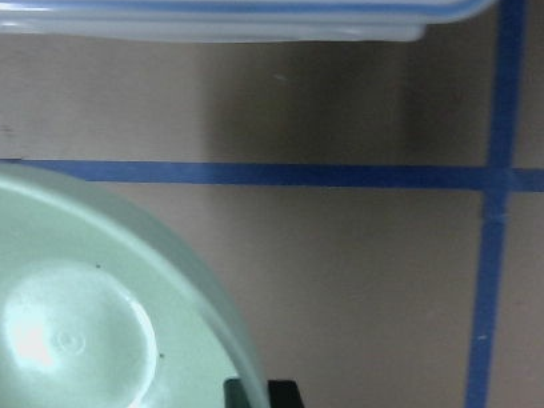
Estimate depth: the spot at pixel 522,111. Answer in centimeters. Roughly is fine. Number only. 26
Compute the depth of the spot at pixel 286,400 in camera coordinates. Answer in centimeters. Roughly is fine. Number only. 15
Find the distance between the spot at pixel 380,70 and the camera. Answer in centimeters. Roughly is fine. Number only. 26
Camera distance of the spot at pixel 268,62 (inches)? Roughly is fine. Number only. 10
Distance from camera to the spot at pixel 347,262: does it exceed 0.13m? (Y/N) Y
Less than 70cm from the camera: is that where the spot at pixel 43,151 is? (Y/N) Y
